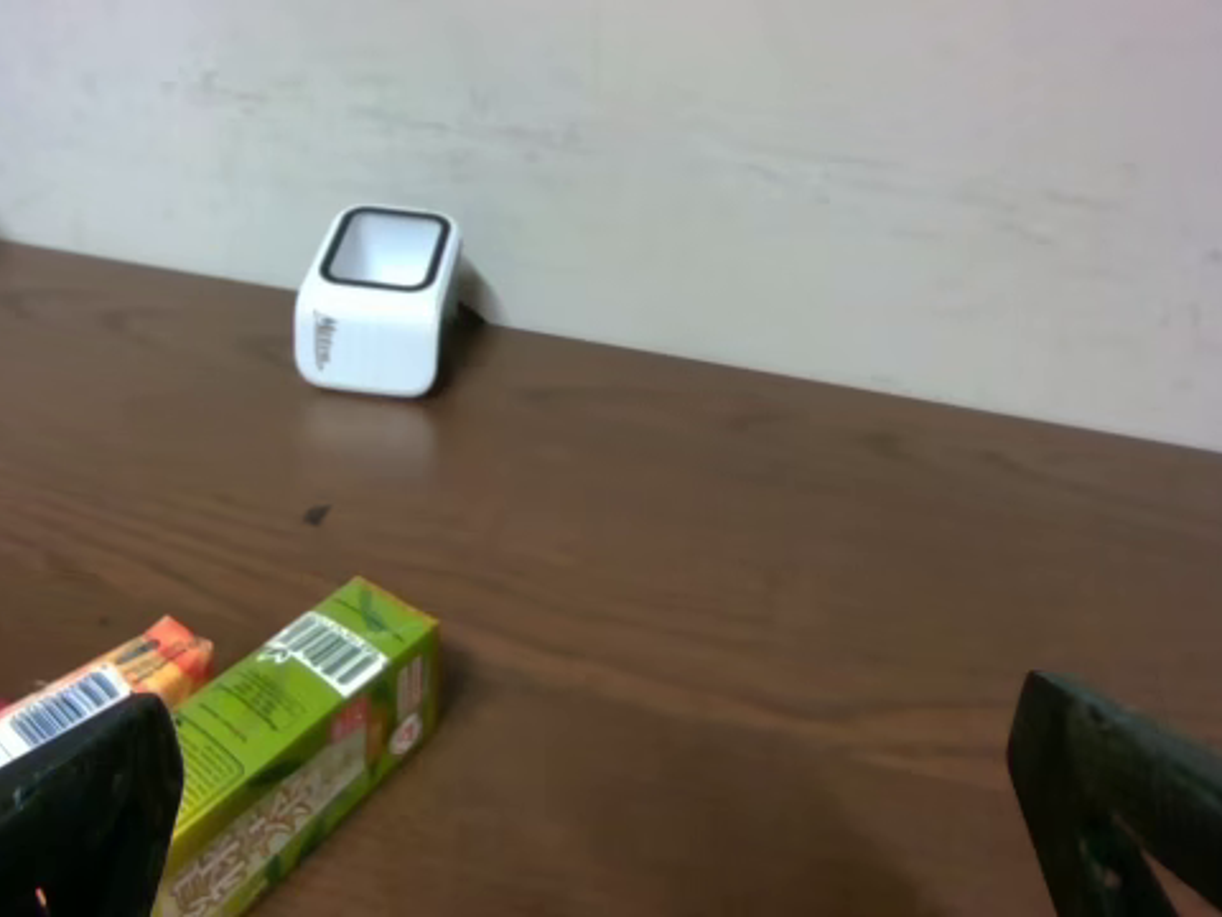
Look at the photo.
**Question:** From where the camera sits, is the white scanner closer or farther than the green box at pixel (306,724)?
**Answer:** Farther

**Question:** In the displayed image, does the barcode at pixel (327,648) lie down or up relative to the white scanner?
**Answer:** Down

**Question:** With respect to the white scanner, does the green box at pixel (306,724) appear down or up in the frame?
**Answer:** Down

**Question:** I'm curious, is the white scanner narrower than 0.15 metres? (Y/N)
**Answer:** Y

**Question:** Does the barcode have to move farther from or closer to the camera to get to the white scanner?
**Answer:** Farther

